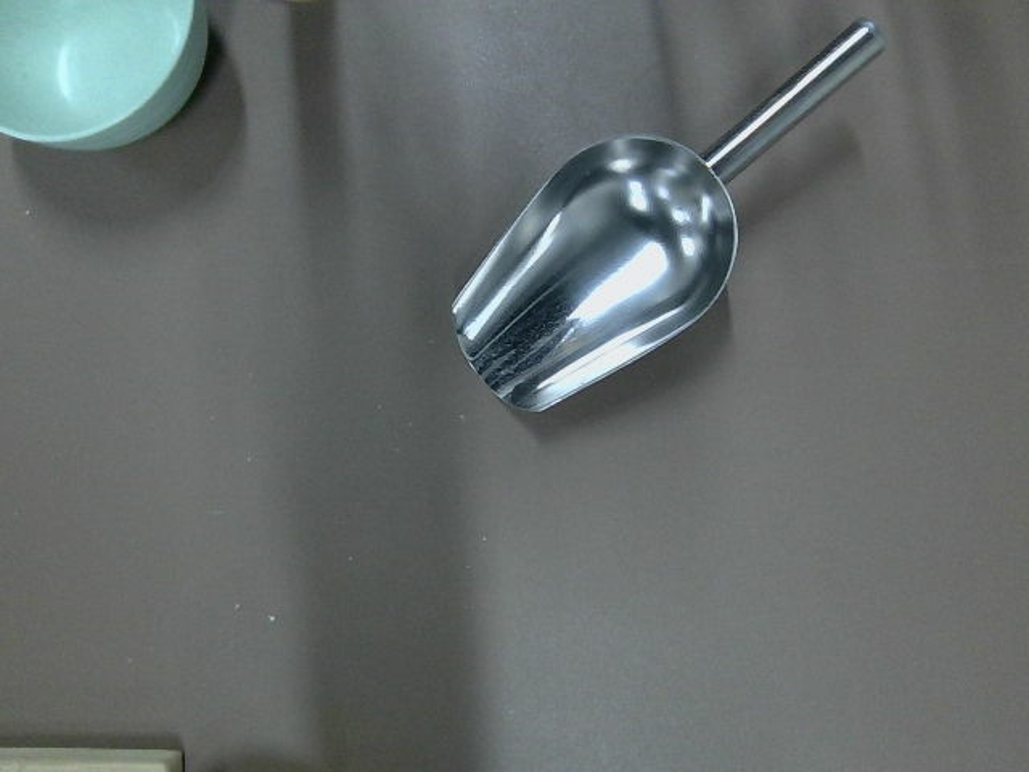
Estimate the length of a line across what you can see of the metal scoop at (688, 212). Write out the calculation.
Physical size ≈ 7.7 cm
Edges: (619, 139), (732, 259)
Size in the image = √((732 - 619)² + (259 - 139)²) = 165 px
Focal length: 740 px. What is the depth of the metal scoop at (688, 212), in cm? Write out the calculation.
Distance = focal length × physical size / size in the image = 740 × 7.7 / 165 = 34.5 cm
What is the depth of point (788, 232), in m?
0.377
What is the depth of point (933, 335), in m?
0.368
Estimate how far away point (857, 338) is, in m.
0.371
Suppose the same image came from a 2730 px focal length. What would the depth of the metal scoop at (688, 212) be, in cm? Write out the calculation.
Distance = focal length × physical size / size in the image = 2730 × 7.7 / 165 = 127.4 cm
